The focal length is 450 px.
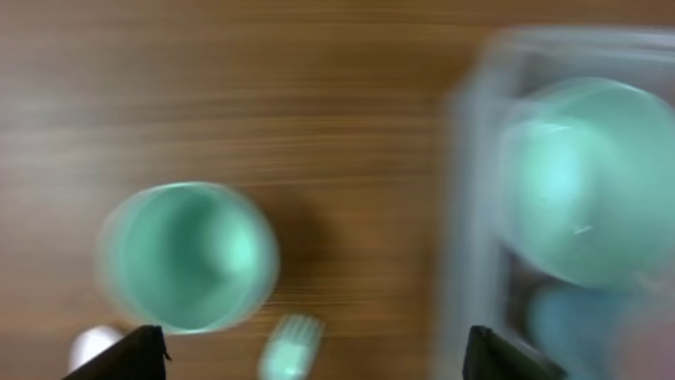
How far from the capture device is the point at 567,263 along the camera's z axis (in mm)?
305

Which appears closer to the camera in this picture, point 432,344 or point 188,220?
point 188,220

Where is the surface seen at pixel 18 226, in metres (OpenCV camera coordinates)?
(-0.212, 0.024, 0.289)

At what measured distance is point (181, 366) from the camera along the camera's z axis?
29.9 centimetres

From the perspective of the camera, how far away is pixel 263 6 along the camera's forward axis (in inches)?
12.13

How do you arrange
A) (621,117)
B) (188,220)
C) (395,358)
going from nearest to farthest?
1. (188,220)
2. (621,117)
3. (395,358)

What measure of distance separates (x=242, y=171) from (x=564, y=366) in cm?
26.4

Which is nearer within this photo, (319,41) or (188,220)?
(188,220)

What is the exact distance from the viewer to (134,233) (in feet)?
0.72

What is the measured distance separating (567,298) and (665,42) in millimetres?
202

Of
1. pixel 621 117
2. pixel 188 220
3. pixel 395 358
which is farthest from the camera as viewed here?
pixel 395 358

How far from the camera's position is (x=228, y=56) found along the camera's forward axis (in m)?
0.30

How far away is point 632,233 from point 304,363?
0.23m

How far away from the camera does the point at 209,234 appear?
0.924 ft

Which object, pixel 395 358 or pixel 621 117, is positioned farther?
pixel 395 358

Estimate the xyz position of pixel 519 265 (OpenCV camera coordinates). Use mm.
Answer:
(128, 53, 325)

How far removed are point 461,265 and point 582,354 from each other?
99 millimetres

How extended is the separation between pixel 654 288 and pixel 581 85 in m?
0.17

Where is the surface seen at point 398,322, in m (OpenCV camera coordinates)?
(0.042, 0.092, 0.316)

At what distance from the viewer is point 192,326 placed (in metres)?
0.22

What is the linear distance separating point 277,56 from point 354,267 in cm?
15.5

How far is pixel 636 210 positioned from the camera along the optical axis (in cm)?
29.8

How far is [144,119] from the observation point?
299mm
